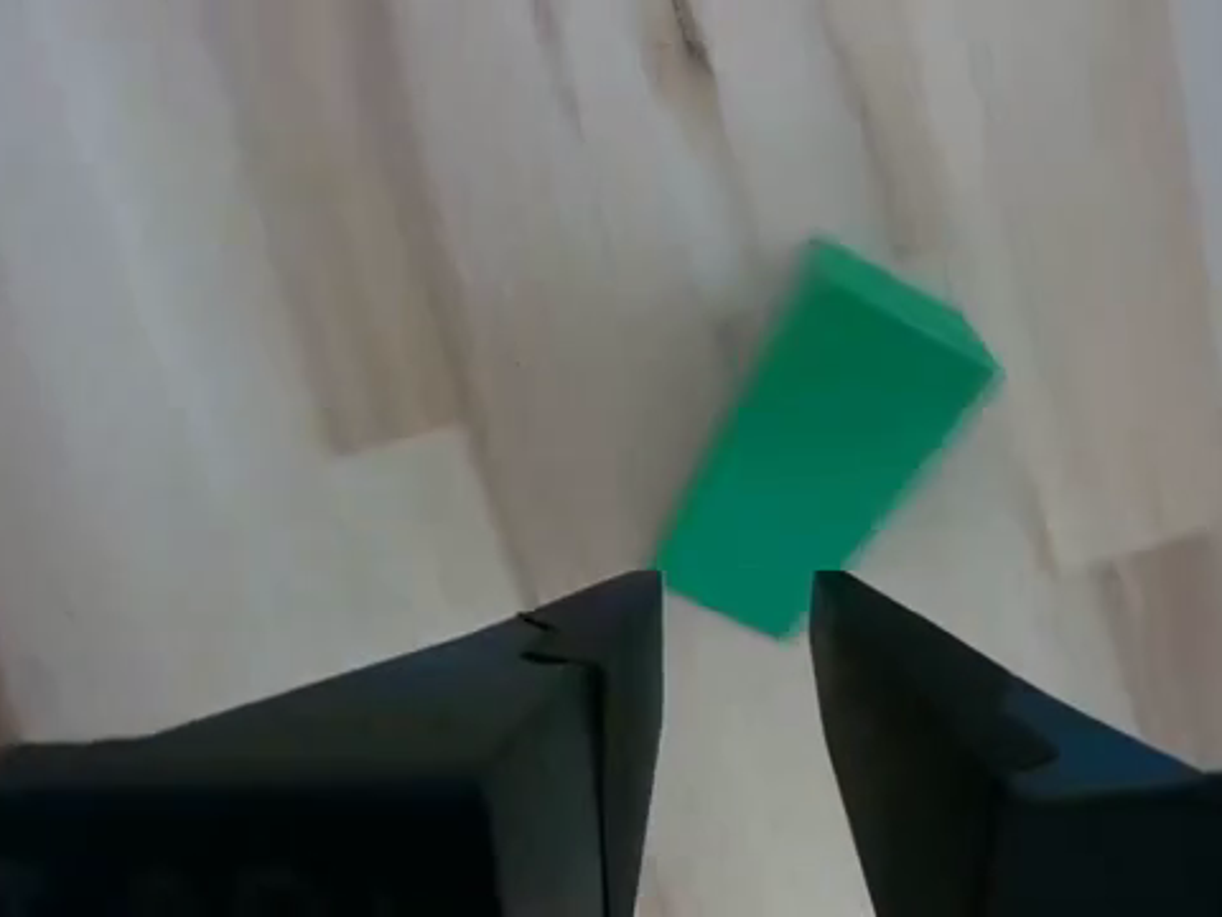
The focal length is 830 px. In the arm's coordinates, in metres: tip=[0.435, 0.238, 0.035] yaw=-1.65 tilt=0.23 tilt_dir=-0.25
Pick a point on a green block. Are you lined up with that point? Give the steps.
Green block: at (823, 436)
Spot straight below the gripper: (720, 561)
Offset right in the image ≈ 0.015 m
Offset up in the image ≈ 0.021 m
Image right, in the arm's axes = (cos(yaw), sin(yaw)) = (cos(-1.65), sin(-1.65)) = (-0.079, -0.997)
Image up, in the arm's axes = (-sin(yaw), cos(yaw)) = (0.997, -0.079)
Move = offset right × image right + offset up × image up = 0.015 × (-0.079, -0.997) + 0.021 × (0.997, -0.079) = (0.020, -0.017) m
Goal = tip + move = (0.435, 0.238) + (0.020, -0.017) = (0.455, 0.221) m
Length of the move = √(0.020² + (-0.017)²) = 0.026 m
Lined up (within 0.02 m)? 0.026 ≥ 0.02, so no
